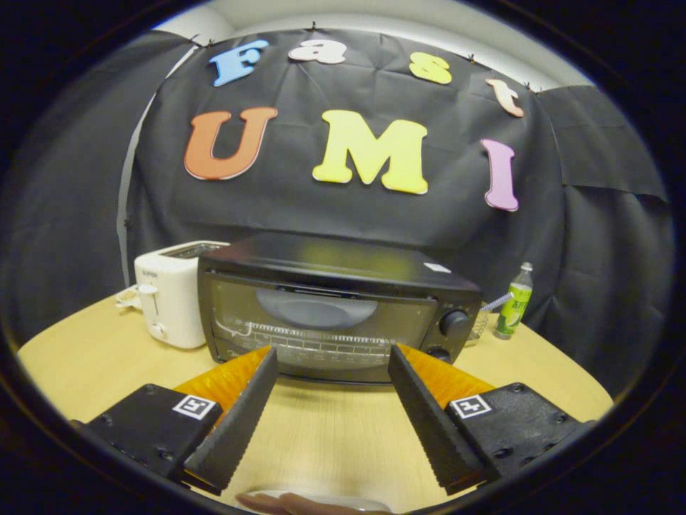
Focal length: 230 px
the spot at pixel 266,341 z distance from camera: 23.2 cm.
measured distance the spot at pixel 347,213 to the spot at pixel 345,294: 44.8 cm.
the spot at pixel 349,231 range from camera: 62.8 cm.
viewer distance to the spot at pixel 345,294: 21.8 cm.
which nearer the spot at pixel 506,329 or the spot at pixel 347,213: The spot at pixel 506,329.
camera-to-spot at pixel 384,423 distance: 20.3 cm.
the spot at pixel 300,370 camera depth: 24.4 cm.
